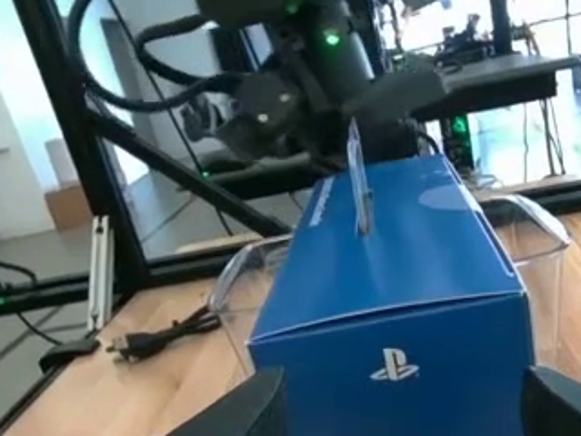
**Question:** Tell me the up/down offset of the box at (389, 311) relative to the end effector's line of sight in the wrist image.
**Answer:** up by 5 mm

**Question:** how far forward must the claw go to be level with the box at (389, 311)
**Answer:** roughly 24 mm

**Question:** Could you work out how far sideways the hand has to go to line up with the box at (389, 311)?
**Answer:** left by 4 mm

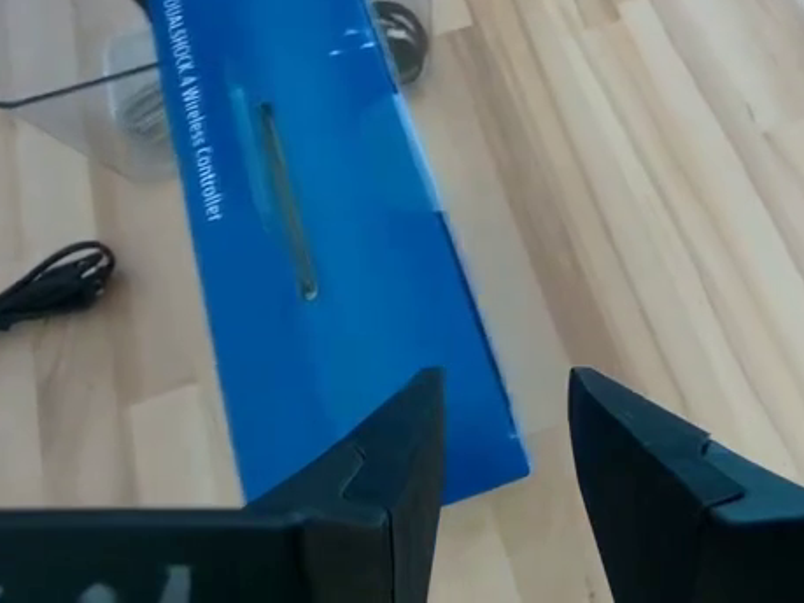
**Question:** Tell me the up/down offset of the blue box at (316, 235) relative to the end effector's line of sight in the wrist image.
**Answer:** up by 19 mm

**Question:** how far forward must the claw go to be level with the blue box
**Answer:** roughly 42 mm

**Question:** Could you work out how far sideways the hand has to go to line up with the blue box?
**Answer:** left by 47 mm

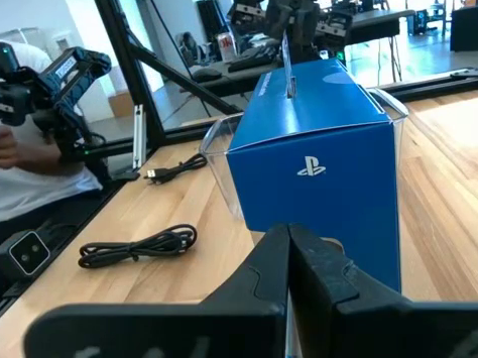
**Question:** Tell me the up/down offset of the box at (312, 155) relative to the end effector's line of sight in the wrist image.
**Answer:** up by 20 mm

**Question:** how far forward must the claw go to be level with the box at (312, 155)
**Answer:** roughly 23 mm

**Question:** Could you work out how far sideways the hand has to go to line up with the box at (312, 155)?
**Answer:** right by 9 mm

